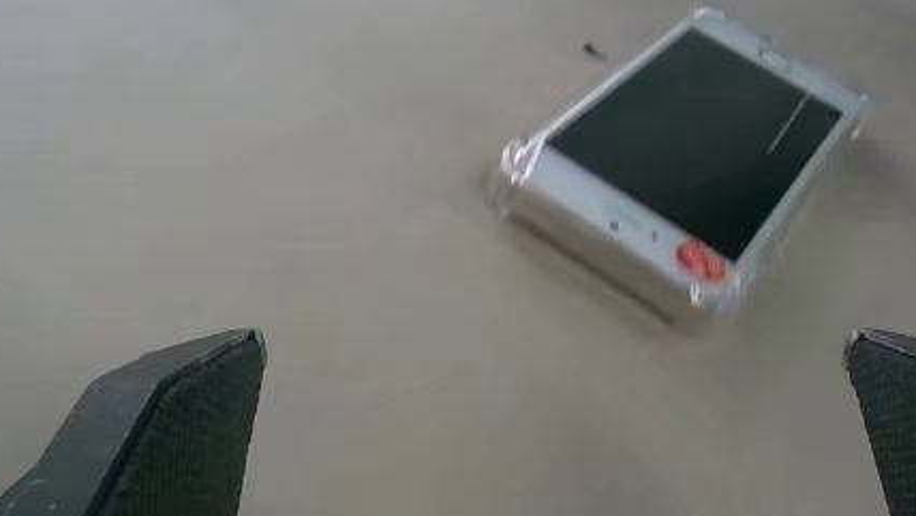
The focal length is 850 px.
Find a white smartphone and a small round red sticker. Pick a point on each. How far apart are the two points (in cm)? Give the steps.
White smartphone: pixel (679, 170), depth ~ 19.8 cm
Small round red sticker: pixel (698, 260), depth ~ 18.0 cm
Offset across the image ~ 2.3 cm
Depth offset = 19.8 - 18.0 = 1.8 cm
Straight-line distance = sqrt(offset across the image**2 + depth offset**2) = sqrt(2.3**2 + 1.8**2) = 2.9 cm
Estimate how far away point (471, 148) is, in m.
0.196
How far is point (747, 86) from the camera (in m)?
0.231
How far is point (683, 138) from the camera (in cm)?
20.7
